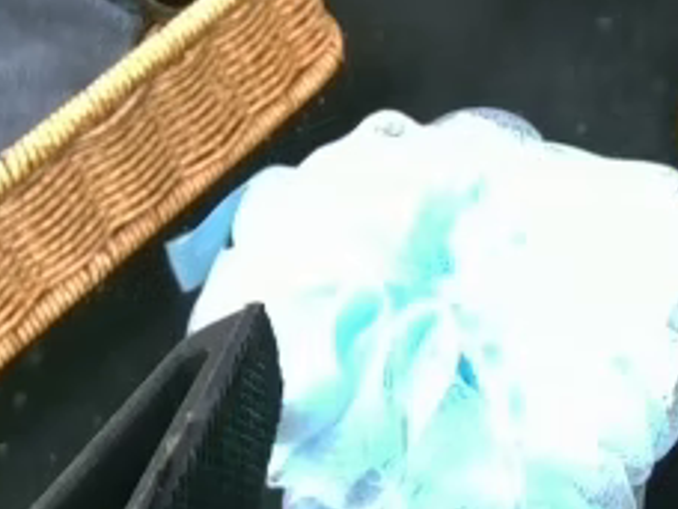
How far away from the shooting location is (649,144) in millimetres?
357

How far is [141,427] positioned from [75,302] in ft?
0.92

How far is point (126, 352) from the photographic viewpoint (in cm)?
35.7

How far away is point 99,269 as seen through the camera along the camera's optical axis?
372mm

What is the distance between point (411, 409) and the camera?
220mm

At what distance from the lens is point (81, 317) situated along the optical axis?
1.209 ft

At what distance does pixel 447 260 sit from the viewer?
230 mm

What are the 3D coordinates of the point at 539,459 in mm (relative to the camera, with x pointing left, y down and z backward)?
(-46, 47, -213)

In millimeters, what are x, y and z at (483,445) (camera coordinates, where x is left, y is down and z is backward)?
(-33, 44, -217)

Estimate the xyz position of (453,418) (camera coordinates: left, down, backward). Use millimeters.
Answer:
(-27, 38, -220)

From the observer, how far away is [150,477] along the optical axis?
0.301ft

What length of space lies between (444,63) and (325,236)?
0.18m

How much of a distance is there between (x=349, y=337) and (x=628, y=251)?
0.232 ft

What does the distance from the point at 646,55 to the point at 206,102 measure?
0.17 meters

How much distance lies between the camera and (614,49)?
38.4 cm

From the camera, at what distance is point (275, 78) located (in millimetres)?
385

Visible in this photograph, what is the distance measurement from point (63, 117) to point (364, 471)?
0.533ft
